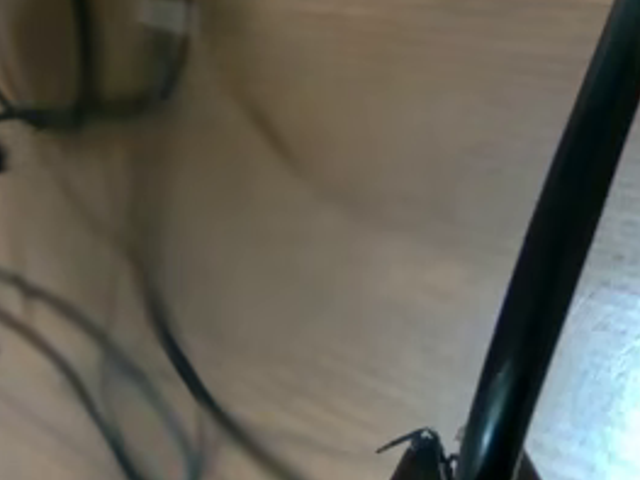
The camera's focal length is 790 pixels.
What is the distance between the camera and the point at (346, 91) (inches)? Approximately 11.1 inches.
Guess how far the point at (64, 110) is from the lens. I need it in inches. Looks like 15.6 inches.
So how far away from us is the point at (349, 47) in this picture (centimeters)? Its depth is about 27.6 centimeters.
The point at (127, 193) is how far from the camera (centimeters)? I'd say 37.8 centimeters.
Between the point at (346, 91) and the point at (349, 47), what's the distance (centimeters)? About 1.5 centimeters apart.
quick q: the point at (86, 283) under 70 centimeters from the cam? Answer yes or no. yes
